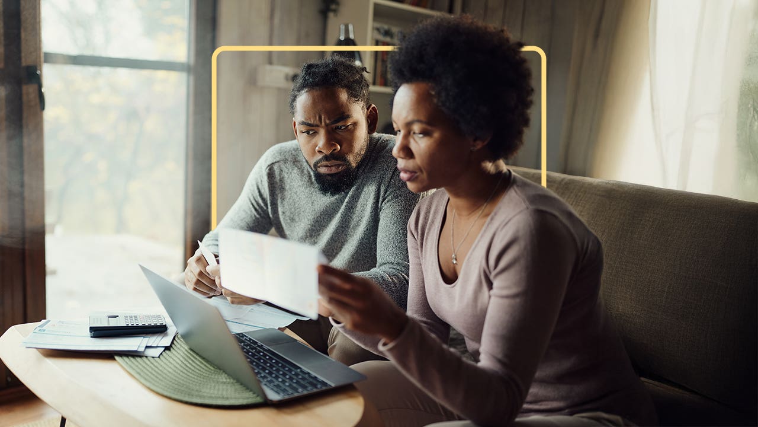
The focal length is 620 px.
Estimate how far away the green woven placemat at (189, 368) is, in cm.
105.1
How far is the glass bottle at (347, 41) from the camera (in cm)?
243.0
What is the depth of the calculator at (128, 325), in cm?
124.4
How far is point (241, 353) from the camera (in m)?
1.06
